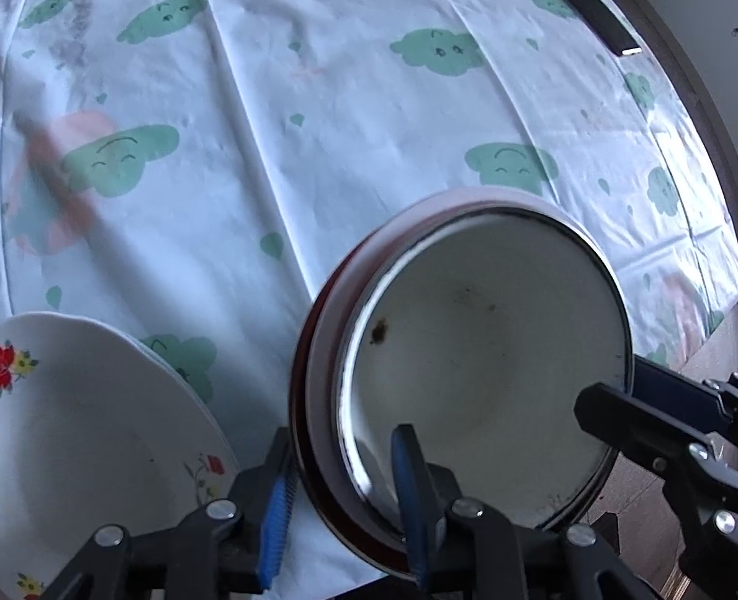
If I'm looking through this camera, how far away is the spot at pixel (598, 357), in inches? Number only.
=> 4.8
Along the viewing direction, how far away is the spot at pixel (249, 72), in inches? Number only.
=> 7.4
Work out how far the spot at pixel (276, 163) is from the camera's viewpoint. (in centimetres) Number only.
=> 18.5
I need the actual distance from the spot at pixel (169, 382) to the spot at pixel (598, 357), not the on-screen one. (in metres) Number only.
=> 0.160
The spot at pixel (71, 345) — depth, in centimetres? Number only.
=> 12.0
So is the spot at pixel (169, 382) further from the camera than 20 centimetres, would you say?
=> Nope.
